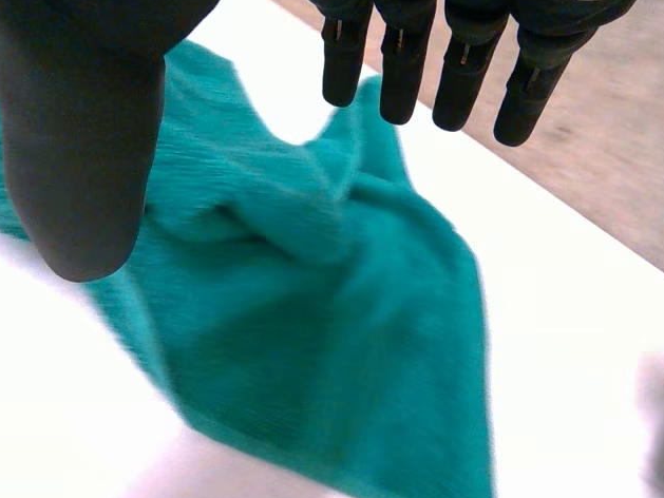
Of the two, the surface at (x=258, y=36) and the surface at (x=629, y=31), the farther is the surface at (x=258, y=36).
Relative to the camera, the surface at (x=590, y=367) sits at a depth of 0.311 m.
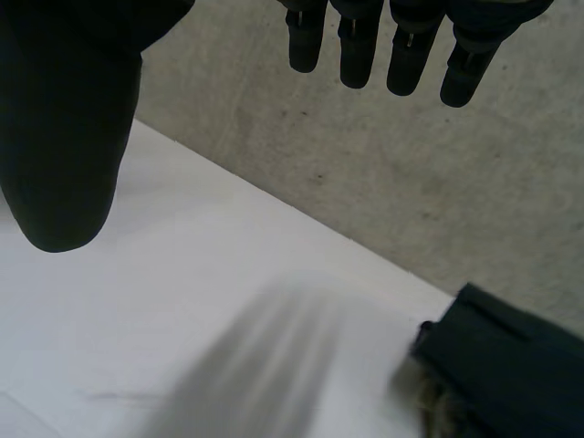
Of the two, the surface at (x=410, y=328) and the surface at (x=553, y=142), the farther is the surface at (x=553, y=142).
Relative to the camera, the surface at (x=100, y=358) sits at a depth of 0.237 m.
